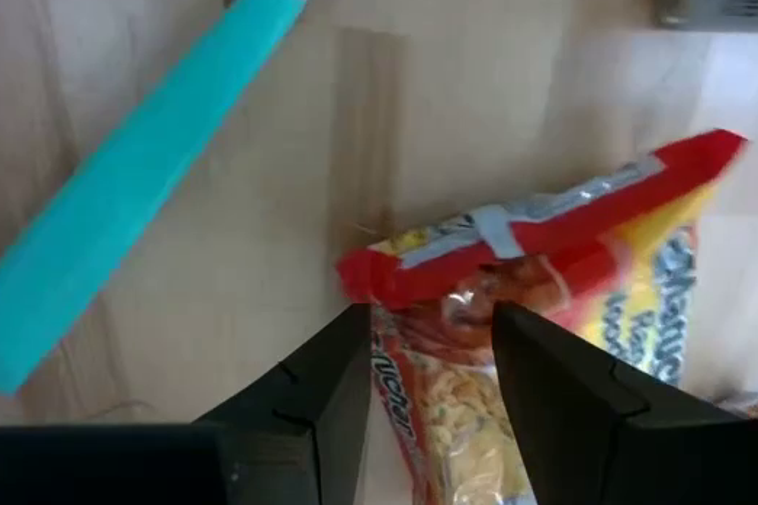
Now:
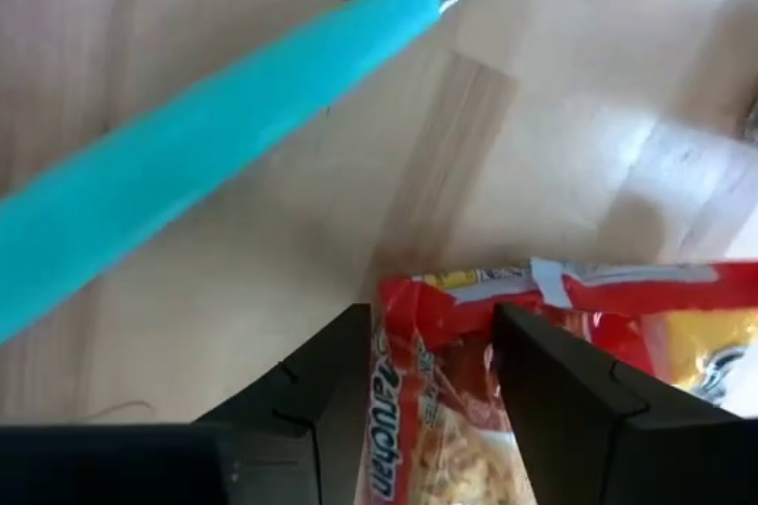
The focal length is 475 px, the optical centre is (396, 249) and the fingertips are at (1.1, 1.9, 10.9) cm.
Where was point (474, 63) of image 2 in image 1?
[362, 32]
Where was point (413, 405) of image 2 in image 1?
[402, 356]
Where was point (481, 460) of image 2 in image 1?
[471, 384]
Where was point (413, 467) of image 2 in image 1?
[419, 408]
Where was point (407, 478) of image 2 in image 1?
[419, 417]
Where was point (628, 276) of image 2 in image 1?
[574, 201]
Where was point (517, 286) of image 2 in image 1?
[468, 239]
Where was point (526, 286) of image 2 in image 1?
[477, 239]
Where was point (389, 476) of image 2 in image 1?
[407, 420]
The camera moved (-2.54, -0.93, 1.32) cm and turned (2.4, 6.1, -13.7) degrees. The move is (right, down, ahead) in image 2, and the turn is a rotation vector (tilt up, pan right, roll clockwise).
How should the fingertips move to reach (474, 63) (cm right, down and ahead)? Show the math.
Match in image 1: (362, 32)
Lens distortion: small
Without the rotation = (362, 32) rotated by (-2.4, -6.1, 13.7) degrees = (362, 46)
Disparity in x = 362 - 474 = -112 px
Pixels from centre = 362 - 396 = -34 px
Depth = (focal length · move right - pixels from centre · move ahead) / disparity = (475 · (-2.54) - (-34) · 1.32) / (-112) = (-1206.5 - (-44.88)) / (-112) = -1161.62 / (-112) = 10.4 cm
Right of the camera = (x - centre x) · depth / focal length = (474 - 396) · 10.4 / 475 = 1.7 cm
Down from the camera = (y - centre y) · depth / focal length = (63 - 249) · 10.4 / 475 = -4.1 cm
From the fingertips = (right, down, depth) - fingertips = (1.7, -4.1, 10.4) - (1.1, 1.9, 10.9) = (0.6, -6.0, -0.5) cm
Between the fingers? no
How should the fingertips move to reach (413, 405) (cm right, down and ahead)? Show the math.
Match in image 1: (402, 356)
Lens distortion: small
Without the rotation = (402, 356) rotated by (-2.4, -6.1, 13.7) degrees = (323, 370)
Disparity in x = 323 - 413 = -90 px
Pixels from centre = 323 - 396 = -73 px
Depth = (focal length · move right - pixels from centre · move ahead) / disparity = (475 · (-2.54) - (-73) · 1.32) / (-90) = (-1206.5 - (-96.36)) / (-90) = -1110.14 / (-90) = 12.3 cm
Right of the camera = (x - centre x) · depth / focal length = (413 - 396) · 12.3 / 475 = 0.4 cm
Down from the camera = (y - centre y) · depth / focal length = (405 - 249) · 12.3 / 475 = 4.0 cm
From the fingertips = (right, down, depth) - fingertips = (0.4, 4.0, 12.3) - (1.1, 1.9, 10.9) = (-0.7, 2.1, 1.4) cm
Between the fingers? no
